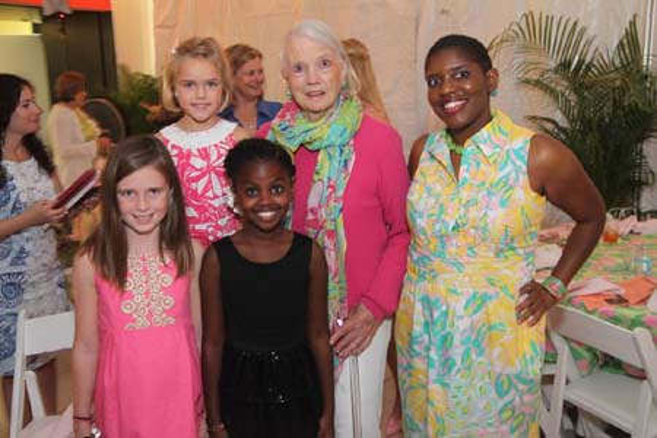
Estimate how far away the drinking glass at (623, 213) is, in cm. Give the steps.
Edge pixels: (608, 212), (635, 211)
Actual size: about 14.8 cm
Apparent size = sqrt((635 - 608)^2 + (212 - 211)^2) = 27 px
Focal length: about 630 px
Distance from the camera = focal length * actual size / apparent size = 630 * 14.8 / 27 = 345.3 cm
